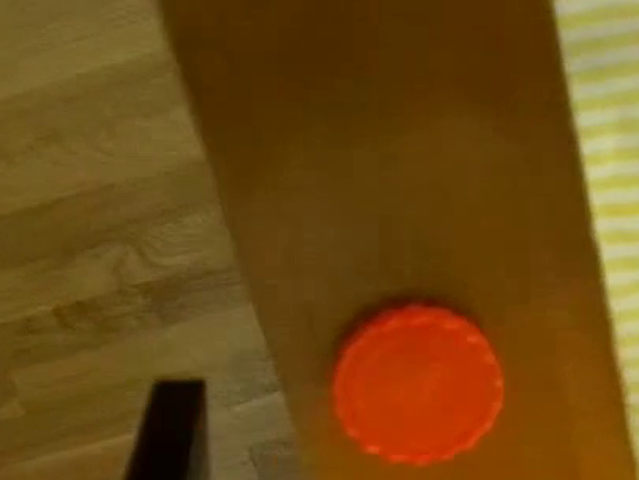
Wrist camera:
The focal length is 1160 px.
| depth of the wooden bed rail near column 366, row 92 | 19.9 cm. |
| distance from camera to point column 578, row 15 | 29.8 cm. |
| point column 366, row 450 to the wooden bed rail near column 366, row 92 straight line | 6.9 cm. |
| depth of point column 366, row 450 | 22.0 cm. |
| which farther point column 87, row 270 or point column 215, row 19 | Point column 87, row 270. |
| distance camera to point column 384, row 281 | 21.4 cm. |
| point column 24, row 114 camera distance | 112.5 cm. |
